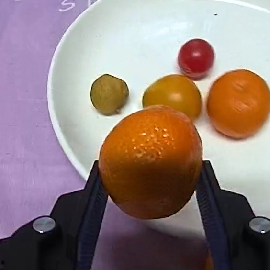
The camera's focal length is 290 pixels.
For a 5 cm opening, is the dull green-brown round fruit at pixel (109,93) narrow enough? yes
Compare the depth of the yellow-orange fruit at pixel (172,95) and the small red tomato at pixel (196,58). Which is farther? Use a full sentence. As for the yellow-orange fruit at pixel (172,95) and the small red tomato at pixel (196,58), the farther away is the small red tomato.
